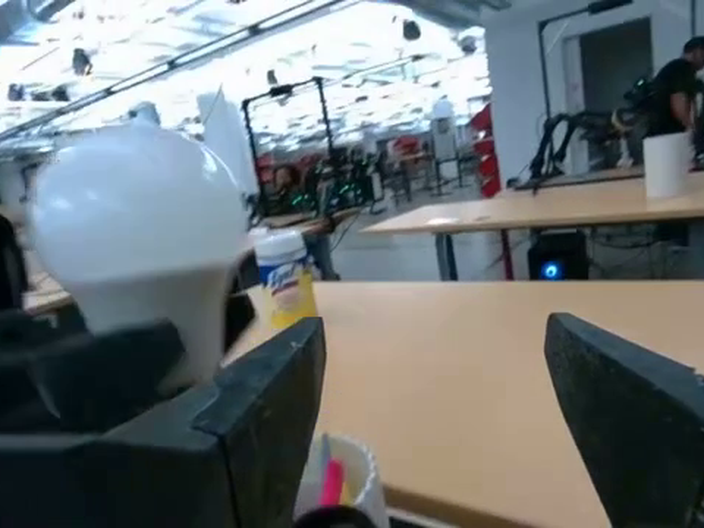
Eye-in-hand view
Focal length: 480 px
Compare the depth of the spot at pixel (245, 358) and the spot at pixel (348, 329); which is closer to the camera? The spot at pixel (245, 358) is in front.
How far off is the spot at pixel (44, 429) from whoever took this picture? It's 14.1 centimeters away.
the spot at pixel (537, 96) further than 190 centimeters from cam
Yes or no? Yes
which is deeper the spot at pixel (540, 335) or the spot at pixel (390, 490) The spot at pixel (540, 335) is the more distant one.
How far does the spot at pixel (665, 390) lie from the point of view of this shot? It's 6.5 centimeters away.
Tell me how far it is between the spot at pixel (44, 429) and the spot at pixel (245, 358). roughly 9.4 centimeters
What distance separates the spot at pixel (540, 335) from the spot at pixel (348, 329)? Around 38.4 centimeters, point to point.
